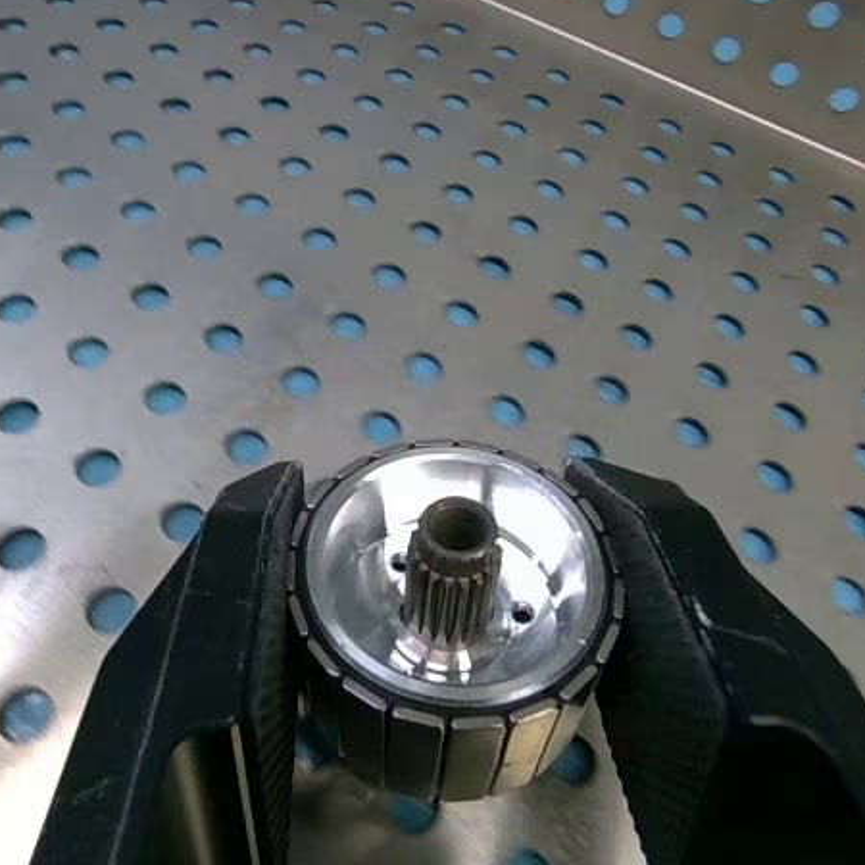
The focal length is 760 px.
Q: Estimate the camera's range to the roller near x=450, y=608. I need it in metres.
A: 0.078 metres.
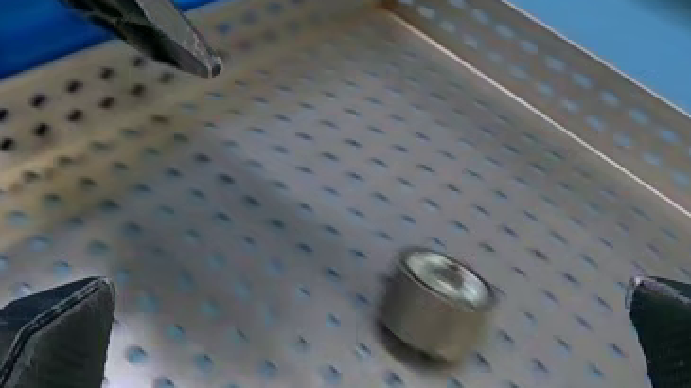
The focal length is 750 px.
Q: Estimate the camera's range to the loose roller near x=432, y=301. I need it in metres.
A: 0.244 metres.
